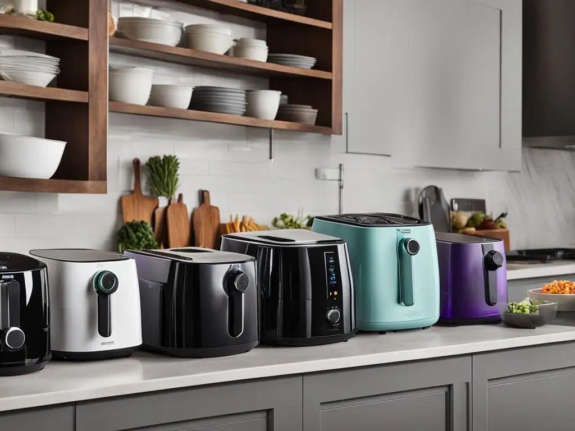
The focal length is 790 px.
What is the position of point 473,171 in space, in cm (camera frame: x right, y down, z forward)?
(111, -26, 478)

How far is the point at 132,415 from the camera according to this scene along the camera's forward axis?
165 centimetres

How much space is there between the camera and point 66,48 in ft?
9.08

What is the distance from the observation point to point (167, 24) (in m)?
3.01

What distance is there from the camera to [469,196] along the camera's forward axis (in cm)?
475

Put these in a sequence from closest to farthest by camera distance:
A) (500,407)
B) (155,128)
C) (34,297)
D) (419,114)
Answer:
1. (34,297)
2. (500,407)
3. (155,128)
4. (419,114)

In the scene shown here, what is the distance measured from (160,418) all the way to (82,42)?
4.96 ft

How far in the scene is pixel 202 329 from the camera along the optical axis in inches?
74.3

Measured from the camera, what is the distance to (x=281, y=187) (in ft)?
12.3

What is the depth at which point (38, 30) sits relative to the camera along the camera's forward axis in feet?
8.43

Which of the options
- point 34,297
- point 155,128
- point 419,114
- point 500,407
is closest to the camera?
point 34,297

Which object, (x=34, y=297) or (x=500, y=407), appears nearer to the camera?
(x=34, y=297)

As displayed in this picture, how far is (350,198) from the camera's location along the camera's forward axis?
4.05 meters

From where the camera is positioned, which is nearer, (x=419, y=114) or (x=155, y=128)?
(x=155, y=128)

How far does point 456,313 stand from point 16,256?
52.3 inches

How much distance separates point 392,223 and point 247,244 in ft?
1.48

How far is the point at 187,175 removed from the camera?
11.1 feet

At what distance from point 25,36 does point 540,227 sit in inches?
143

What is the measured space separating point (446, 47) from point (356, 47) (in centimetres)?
65

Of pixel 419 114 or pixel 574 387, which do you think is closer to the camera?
pixel 574 387

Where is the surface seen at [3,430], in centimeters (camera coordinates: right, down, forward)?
(-55, 41, 149)

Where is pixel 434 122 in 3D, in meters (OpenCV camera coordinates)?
(0.74, -0.47, 3.99)

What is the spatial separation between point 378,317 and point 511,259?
2.47m
